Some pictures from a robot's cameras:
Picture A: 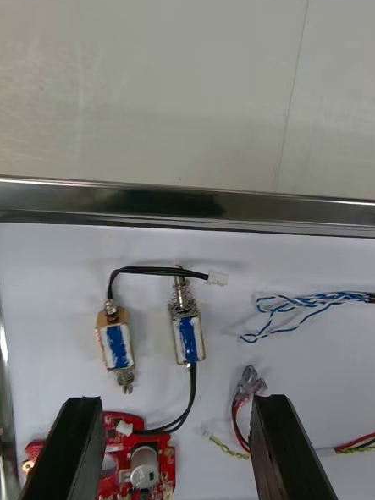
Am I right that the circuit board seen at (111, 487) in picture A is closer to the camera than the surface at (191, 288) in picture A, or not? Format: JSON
{"result": false}
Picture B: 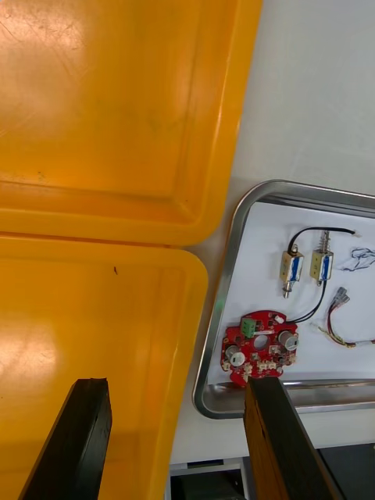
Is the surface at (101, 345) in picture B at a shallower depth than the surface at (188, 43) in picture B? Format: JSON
{"result": false}
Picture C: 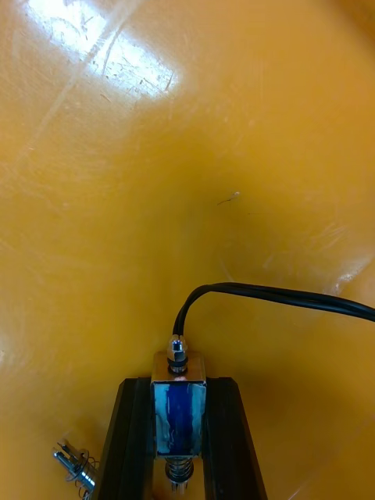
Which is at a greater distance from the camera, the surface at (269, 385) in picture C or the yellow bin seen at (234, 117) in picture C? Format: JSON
{"result": "surface at (269, 385) in picture C"}
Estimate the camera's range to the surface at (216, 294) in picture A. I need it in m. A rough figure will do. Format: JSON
{"result_m": 0.18}
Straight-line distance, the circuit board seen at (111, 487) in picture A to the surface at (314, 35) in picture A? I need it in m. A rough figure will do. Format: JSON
{"result_m": 0.27}
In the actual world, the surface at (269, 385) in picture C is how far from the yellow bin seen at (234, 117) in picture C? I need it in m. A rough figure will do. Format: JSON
{"result_m": 0.09}
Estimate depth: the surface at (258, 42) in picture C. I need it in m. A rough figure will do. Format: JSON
{"result_m": 0.08}
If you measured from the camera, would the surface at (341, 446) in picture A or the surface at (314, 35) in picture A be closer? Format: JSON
{"result": "surface at (314, 35) in picture A"}
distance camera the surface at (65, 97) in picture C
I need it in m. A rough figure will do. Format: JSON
{"result_m": 0.08}
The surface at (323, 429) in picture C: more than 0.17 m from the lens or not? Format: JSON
{"result": false}
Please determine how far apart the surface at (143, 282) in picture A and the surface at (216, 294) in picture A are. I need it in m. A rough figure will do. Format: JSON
{"result_m": 0.04}
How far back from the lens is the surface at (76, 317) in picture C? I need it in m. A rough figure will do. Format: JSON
{"result_m": 0.10}
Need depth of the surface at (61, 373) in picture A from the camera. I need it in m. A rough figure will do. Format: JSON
{"result_m": 0.18}
